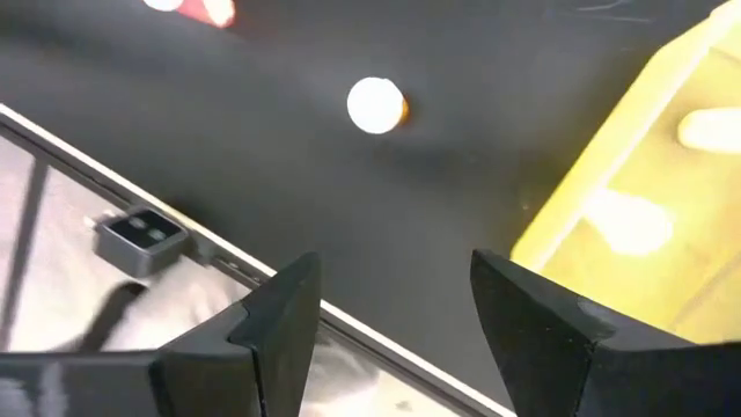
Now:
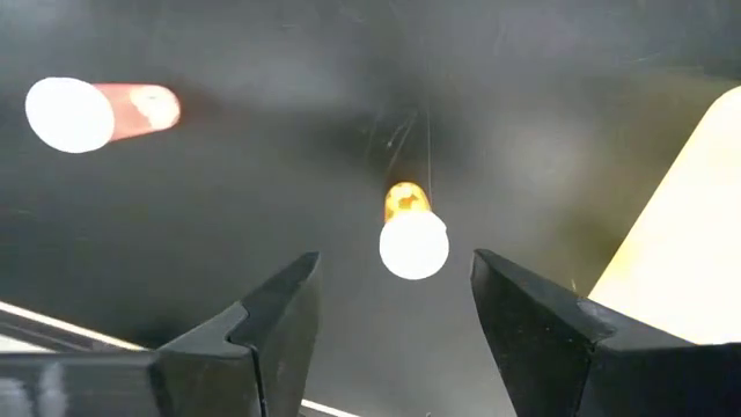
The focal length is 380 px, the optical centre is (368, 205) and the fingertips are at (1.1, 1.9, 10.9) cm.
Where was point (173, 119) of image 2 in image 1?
[226, 19]
